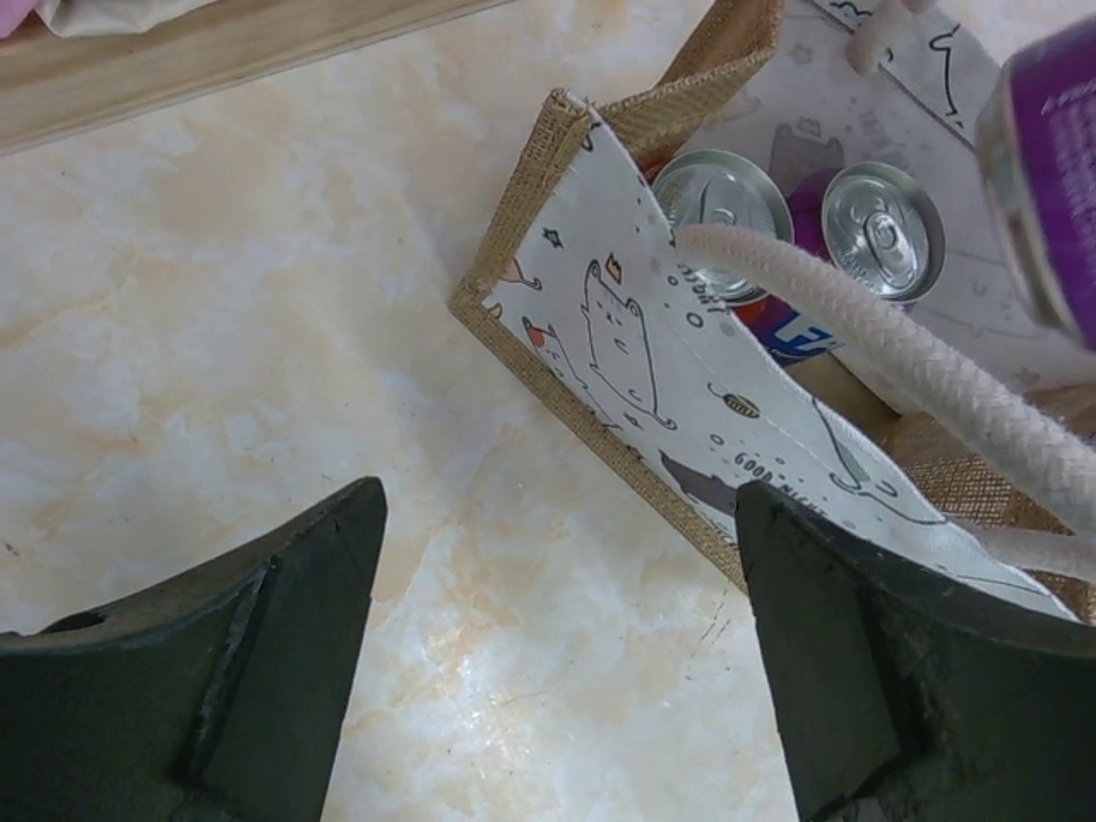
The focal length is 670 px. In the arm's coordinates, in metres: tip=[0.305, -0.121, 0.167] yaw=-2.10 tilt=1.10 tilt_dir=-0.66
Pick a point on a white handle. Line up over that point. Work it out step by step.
White handle: pixel (1045, 461)
Spot straight below the gripper: (479, 528)
Offset right in the image ≈ 0.049 m
Offset up in the image ≈ -0.001 m
Image right, in the arm's axes = (cos(yaw), sin(yaw)) = (cos(-2.10), sin(-2.10)) = (-0.505, -0.863)
Image up, in the arm's axes = (-sin(yaw), cos(yaw)) = (0.863, -0.505)
Move = offset right * image right + offset up * image up = 0.049 * (-0.505, -0.863) + (-0.001) * (0.863, -0.505) = (-0.026, -0.042) m
Goal = tip + move = (0.305, -0.121) + (-0.026, -0.042) = (0.279, -0.163) m
Length of the move = sqrt((-0.026)^2 + (-0.042)^2) = 0.049 m
Lined up before moving (within 0.02 m)? 0.049 >= 0.02, so no
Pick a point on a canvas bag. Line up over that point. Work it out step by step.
Canvas bag: pixel (690, 423)
Spot straight below the gripper: (479, 528)
Offset right in the image ≈ 0.055 m
Offset up in the image ≈ 0.029 m
Image right, in the arm's axes = (cos(yaw), sin(yaw)) = (cos(-2.10), sin(-2.10)) = (-0.505, -0.863)
Image up, in the arm's axes = (-sin(yaw), cos(yaw)) = (0.863, -0.505)
Move = offset right * image right + offset up * image up = 0.055 * (-0.505, -0.863) + 0.029 * (0.863, -0.505) = (-0.003, -0.062) m
Goal = tip + move = (0.305, -0.121) + (-0.003, -0.062) = (0.302, -0.183) m
Length of the move = sqrt((-0.003)^2 + (-0.062)^2) = 0.062 m
Lined up before moving (within 0.02 m)? 0.062 >= 0.02, so no
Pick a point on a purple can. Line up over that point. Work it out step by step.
Purple can: pixel (1036, 124)
Spot straight below the gripper: (479, 528)
Offset right in the image ≈ 0.073 m
Offset up in the image ≈ 0.062 m
Image right, in the arm's axes = (cos(yaw), sin(yaw)) = (cos(-2.10), sin(-2.10)) = (-0.505, -0.863)
Image up, in the arm's axes = (-sin(yaw), cos(yaw)) = (0.863, -0.505)
Move = offset right * image right + offset up * image up = 0.073 * (-0.505, -0.863) + 0.062 * (0.863, -0.505) = (0.017, -0.094) m
Goal = tip + move = (0.305, -0.121) + (0.017, -0.094) = (0.322, -0.215) m
Length of the move = sqrt(0.017^2 + (-0.094)^2) = 0.096 m
Lined up before moving (within 0.02 m)? 0.096 >= 0.02, so no
